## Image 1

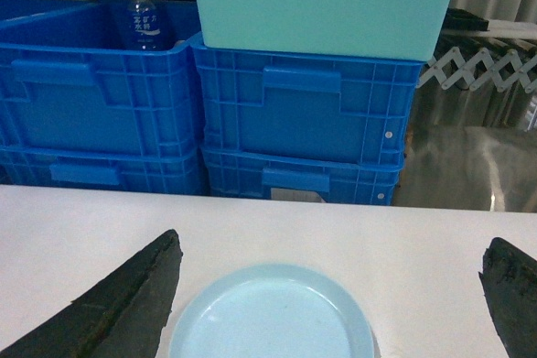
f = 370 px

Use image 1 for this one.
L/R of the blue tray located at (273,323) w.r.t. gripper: left
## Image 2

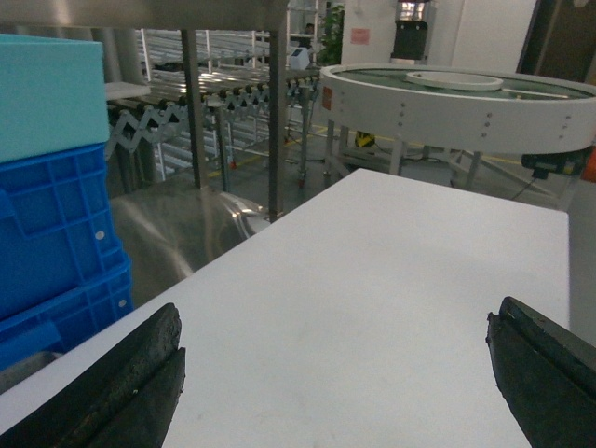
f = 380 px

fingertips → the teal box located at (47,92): 39.5 cm
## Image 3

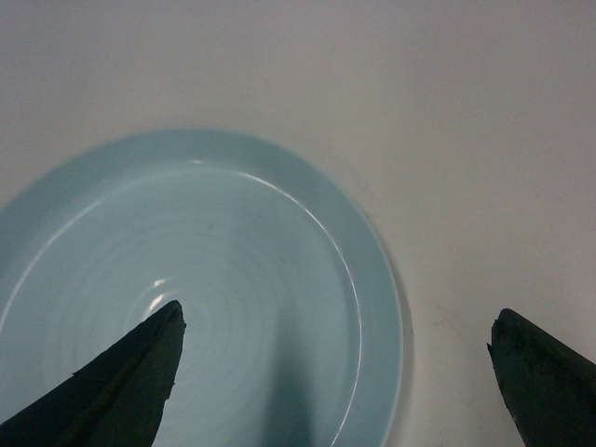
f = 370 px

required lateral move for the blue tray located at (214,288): left
